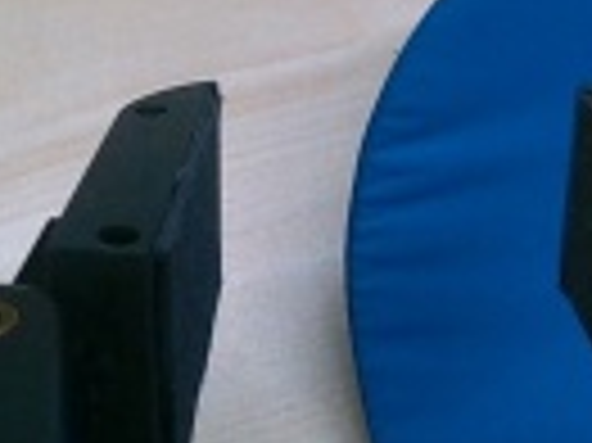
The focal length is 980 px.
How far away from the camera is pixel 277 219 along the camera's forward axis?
178 mm

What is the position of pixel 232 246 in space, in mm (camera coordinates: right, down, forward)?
(-11, 4, 175)

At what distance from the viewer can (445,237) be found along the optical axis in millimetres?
155

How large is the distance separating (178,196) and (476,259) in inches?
3.12

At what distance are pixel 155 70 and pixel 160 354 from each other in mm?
120

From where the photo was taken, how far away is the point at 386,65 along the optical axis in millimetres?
197

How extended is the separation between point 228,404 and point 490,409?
1.64 inches

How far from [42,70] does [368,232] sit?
0.079m

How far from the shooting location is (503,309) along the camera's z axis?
158mm

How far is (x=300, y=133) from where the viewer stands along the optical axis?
0.617 feet

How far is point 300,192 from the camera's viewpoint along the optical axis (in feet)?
0.595

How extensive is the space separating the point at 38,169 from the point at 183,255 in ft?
0.334

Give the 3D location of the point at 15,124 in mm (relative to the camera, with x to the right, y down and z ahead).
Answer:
(-52, -18, 186)

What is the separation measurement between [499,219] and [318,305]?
3.5 centimetres

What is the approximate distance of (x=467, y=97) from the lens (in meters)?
0.154

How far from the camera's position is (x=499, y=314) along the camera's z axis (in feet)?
0.517

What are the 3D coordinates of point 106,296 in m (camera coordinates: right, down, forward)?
(-0.015, 0.006, 0.080)

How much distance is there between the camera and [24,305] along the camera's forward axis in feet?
0.253
